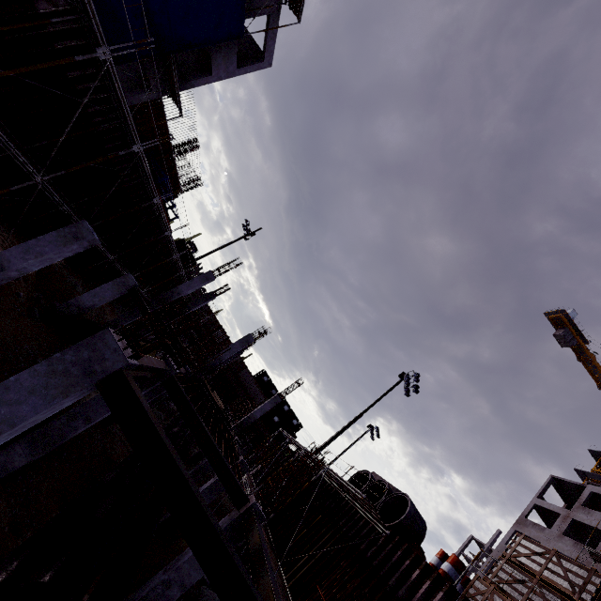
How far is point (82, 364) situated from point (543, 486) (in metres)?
50.3

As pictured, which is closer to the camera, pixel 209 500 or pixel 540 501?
pixel 209 500

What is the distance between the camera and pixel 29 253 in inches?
347

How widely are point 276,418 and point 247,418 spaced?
28.2 m

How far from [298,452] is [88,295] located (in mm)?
17855

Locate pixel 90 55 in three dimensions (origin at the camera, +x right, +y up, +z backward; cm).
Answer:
(-628, 731, -898)

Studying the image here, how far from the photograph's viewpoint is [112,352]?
4.31m

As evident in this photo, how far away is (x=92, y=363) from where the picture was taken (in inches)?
166

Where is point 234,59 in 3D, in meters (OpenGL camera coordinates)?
(-4.29, 15.61, -19.47)

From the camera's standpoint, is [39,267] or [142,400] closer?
[142,400]

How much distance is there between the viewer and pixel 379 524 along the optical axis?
11625 millimetres

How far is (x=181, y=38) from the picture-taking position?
14.8m

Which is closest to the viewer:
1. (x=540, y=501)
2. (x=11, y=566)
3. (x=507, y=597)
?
(x=11, y=566)

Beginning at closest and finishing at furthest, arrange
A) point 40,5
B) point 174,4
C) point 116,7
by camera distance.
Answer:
point 40,5 < point 116,7 < point 174,4

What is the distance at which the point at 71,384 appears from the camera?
4098mm

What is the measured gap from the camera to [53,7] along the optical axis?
884cm

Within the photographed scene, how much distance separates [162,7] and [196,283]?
13.4 meters

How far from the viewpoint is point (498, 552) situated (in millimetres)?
32281

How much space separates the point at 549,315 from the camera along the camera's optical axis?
50.7 meters

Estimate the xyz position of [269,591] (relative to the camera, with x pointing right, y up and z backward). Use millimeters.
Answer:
(-582, -5372, -5555)

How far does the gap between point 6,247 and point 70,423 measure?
31.7 ft

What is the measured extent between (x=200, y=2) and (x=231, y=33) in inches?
90.4

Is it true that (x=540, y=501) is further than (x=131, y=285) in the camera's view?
Yes
